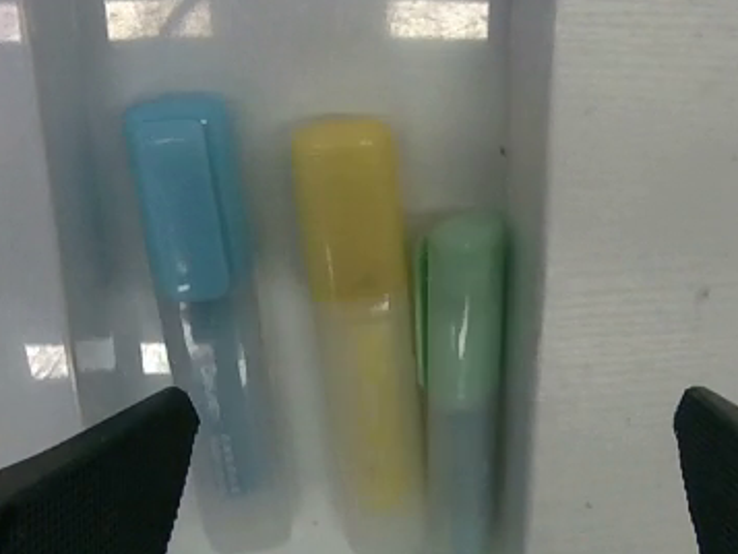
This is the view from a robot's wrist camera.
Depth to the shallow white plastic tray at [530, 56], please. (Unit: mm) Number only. 195
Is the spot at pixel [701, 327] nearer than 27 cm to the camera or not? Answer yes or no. Yes.
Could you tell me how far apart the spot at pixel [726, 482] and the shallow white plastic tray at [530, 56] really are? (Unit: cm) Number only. 11.7
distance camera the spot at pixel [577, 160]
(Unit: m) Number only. 0.204
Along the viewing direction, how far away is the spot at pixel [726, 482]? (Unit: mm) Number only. 116
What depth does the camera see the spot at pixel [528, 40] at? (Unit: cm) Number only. 19.4
